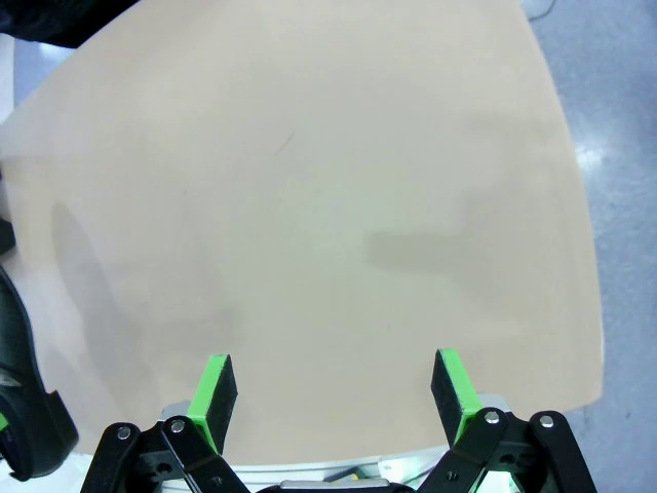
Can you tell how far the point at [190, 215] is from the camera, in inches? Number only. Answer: 14.5
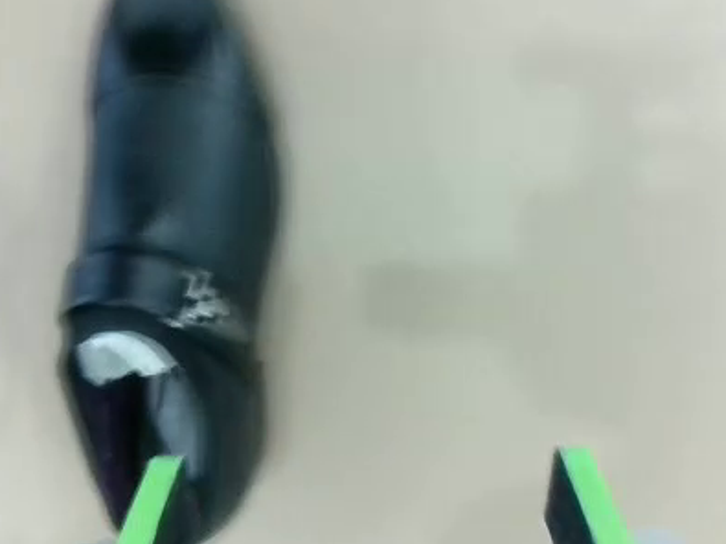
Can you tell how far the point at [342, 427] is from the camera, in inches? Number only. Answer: 13.4
